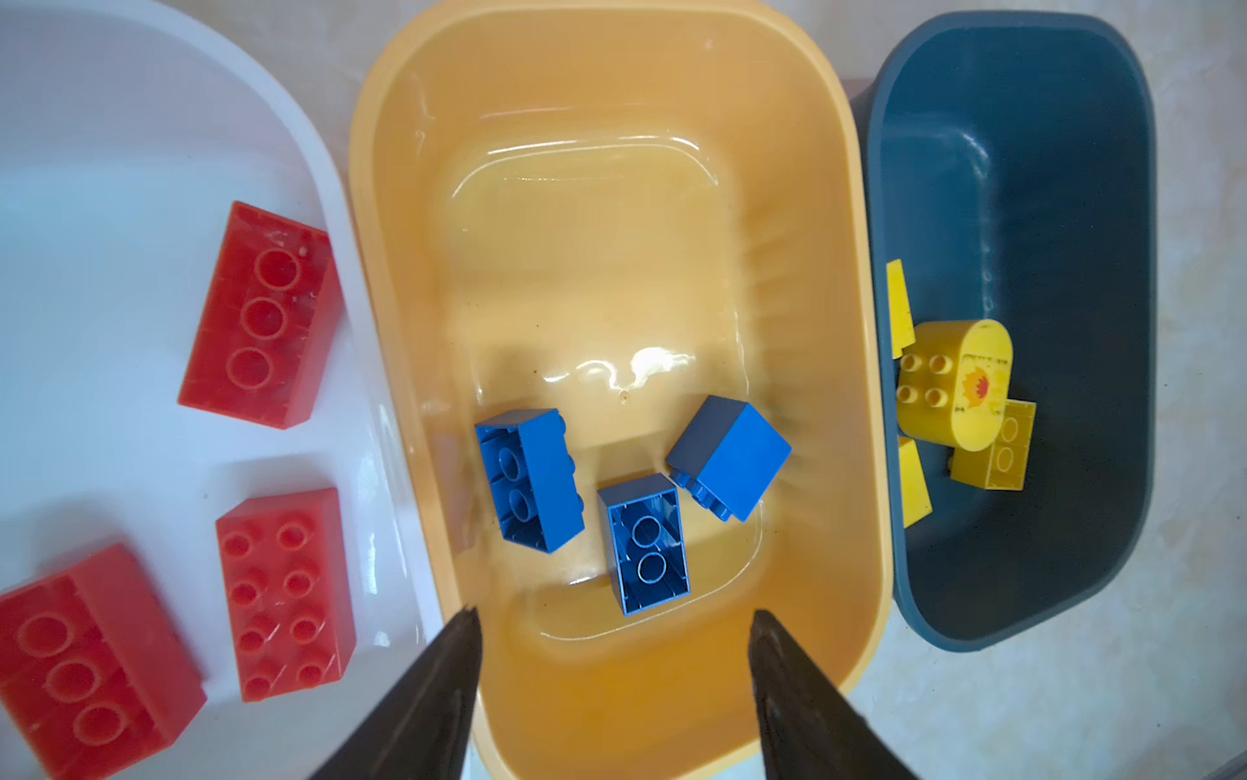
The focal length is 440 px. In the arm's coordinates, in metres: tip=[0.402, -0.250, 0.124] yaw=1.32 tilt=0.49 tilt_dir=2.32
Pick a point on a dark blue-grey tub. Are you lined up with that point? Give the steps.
Dark blue-grey tub: at (1012, 169)
Where the gripper would land: (556, 512)
Gap right in the picture ~ 0.258 m
Gap up in the picture ~ 0.150 m
Picture right, in the arm's axes = (cos(yaw), sin(yaw)) = (cos(1.32), sin(1.32)) = (0.248, 0.969)
Picture up, in the arm's axes = (-sin(yaw), cos(yaw)) = (-0.969, 0.248)
Move = gap right * picture right + gap up * picture up = 0.258 * (0.248, 0.969) + 0.150 * (-0.969, 0.248) = (-0.081, 0.287) m
Goal = tip + move = (0.402, -0.250) + (-0.081, 0.287) = (0.321, 0.037) m
Length of the move = sqrt((-0.081)**2 + 0.287**2) = 0.298 m
Lined up (within 0.02 m)? 0.298 >= 0.02, so no
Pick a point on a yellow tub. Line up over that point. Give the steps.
Yellow tub: at (608, 236)
Where the gripper would land: (556, 512)
Gap right in the picture ~ 0.029 m
Gap up in the picture ~ 0.104 m
Picture right, in the arm's axes = (cos(yaw), sin(yaw)) = (cos(1.32), sin(1.32)) = (0.248, 0.969)
Picture up, in the arm's axes = (-sin(yaw), cos(yaw)) = (-0.969, 0.248)
Move = gap right * picture right + gap up * picture up = 0.029 * (0.248, 0.969) + 0.104 * (-0.969, 0.248) = (-0.094, 0.054) m
Goal = tip + move = (0.402, -0.250) + (-0.094, 0.054) = (0.308, -0.196) m
Length of the move = sqrt((-0.094)**2 + 0.054**2) = 0.108 m
Lined up before moving (within 0.02 m)? 0.108 >= 0.02, so no
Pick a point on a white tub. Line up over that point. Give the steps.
White tub: at (101, 169)
Where the gripper would land: (556, 512)
Gap right in the picture ~ -0.145 m
Gap up in the picture ~ 0.114 m
Picture right, in the arm's axes = (cos(yaw), sin(yaw)) = (cos(1.32), sin(1.32)) = (0.248, 0.969)
Picture up, in the arm's axes = (-sin(yaw), cos(yaw)) = (-0.969, 0.248)
Move = gap right * picture right + gap up * picture up = -0.145 * (0.248, 0.969) + 0.114 * (-0.969, 0.248) = (-0.146, -0.112) m
Goal = tip + move = (0.402, -0.250) + (-0.146, -0.112) = (0.256, -0.362) m
Length of the move = sqrt((-0.146)**2 + (-0.112)**2) = 0.184 m
Lined up before moving (within 0.02 m)? 0.184 >= 0.02, so no
